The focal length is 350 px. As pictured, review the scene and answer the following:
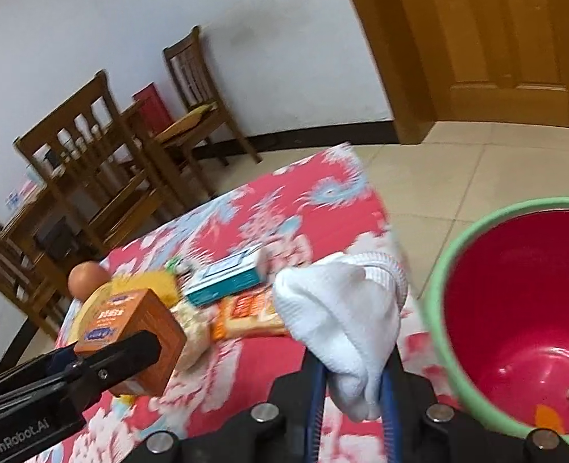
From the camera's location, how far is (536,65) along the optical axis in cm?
102.8

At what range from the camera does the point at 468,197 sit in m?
1.084

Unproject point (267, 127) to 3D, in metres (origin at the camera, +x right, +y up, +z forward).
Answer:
(-0.115, 0.619, 2.024)

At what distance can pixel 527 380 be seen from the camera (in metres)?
0.352

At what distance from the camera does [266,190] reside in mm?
507

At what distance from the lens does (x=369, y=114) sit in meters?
1.557

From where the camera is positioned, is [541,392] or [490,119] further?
[490,119]

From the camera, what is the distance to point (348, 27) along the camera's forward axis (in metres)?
1.280

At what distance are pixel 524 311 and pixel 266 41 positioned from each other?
1666 mm

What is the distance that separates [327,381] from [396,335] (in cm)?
2.7

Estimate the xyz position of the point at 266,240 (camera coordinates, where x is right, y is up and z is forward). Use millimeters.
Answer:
(-21, -11, 407)

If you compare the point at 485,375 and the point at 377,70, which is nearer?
the point at 485,375

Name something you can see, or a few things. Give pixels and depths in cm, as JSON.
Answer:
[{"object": "red bin", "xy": [564, 319], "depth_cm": 32.9}, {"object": "soft white cloth", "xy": [343, 325], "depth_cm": 9.4}]

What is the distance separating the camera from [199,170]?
1.847 meters

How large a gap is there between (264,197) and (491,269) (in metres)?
0.313

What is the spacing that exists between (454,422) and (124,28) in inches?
111.05

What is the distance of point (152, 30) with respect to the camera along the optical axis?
1932 mm
